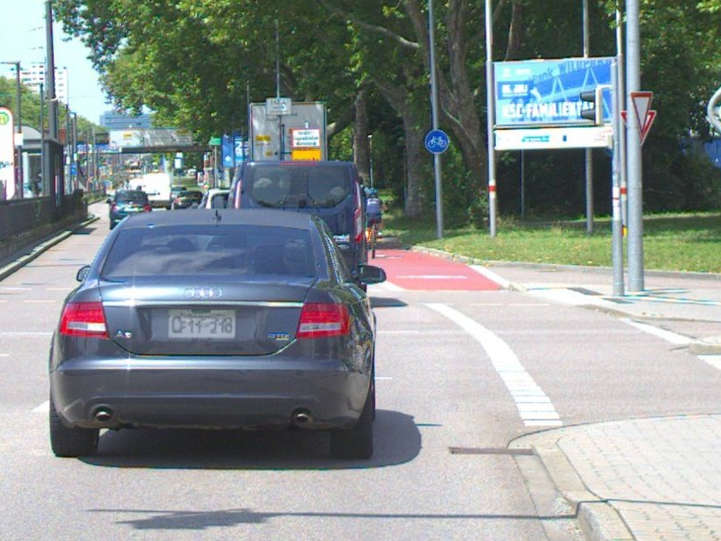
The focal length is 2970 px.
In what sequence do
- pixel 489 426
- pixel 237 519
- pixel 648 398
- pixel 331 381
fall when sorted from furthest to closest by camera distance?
pixel 648 398 → pixel 489 426 → pixel 331 381 → pixel 237 519

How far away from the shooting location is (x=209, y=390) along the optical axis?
15.7 m

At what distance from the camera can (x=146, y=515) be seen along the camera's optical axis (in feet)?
46.4

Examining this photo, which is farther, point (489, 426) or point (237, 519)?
point (489, 426)

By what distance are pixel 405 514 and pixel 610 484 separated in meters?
1.89

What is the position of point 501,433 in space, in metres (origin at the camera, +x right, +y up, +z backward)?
(0.91, -1.04, -19.10)

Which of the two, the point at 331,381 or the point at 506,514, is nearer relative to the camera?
the point at 506,514

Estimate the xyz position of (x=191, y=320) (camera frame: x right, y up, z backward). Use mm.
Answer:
(-900, -265, -15852)

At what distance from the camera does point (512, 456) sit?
1766 centimetres

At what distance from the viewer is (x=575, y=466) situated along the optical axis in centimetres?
1680

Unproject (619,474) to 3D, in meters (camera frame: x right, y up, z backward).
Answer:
(1.41, -1.11, -16.26)

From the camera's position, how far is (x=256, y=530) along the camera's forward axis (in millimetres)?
13702

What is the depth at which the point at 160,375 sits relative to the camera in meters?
15.7

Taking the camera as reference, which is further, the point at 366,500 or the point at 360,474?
the point at 360,474

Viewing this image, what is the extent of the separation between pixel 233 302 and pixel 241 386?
0.49 meters

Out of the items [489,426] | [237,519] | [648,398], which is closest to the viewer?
[237,519]

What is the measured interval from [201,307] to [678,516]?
3216 millimetres

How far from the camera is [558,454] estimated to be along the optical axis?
1770 centimetres

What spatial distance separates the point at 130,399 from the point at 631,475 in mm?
2854

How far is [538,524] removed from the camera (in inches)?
551

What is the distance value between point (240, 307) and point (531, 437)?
3.62 meters

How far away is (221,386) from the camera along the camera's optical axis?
51.3 ft

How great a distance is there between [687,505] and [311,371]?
7.82 ft
